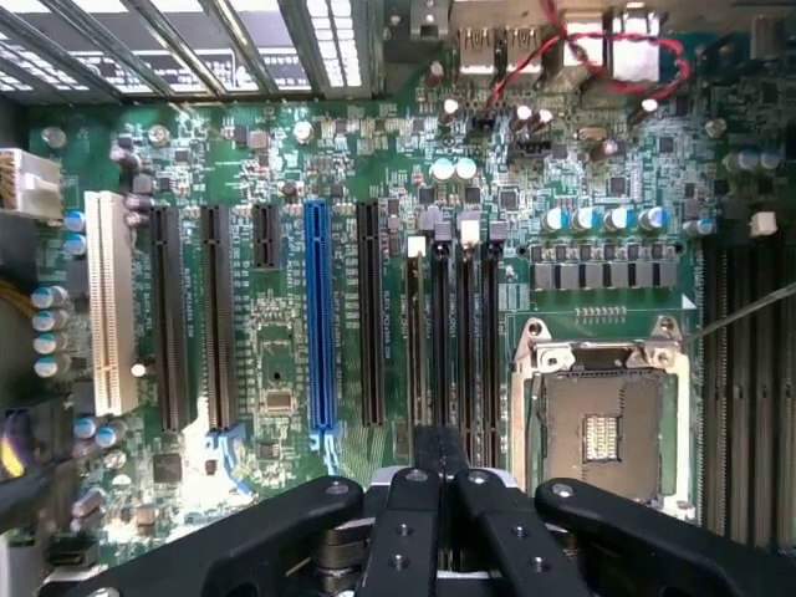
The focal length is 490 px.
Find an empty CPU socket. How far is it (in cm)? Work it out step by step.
Position in the image: (603, 429)
Opposite edges: (545, 433), (658, 436)
Apparent size = √((658 - 545)² + (436 - 433)²) = 113 px
Physical size ≈ 4.9 cm
Distance = focal length × physical size / apparent size = 490 × 4.9 / 113 = 21.2 cm
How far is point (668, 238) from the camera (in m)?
0.20
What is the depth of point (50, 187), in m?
0.19
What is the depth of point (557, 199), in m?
0.20
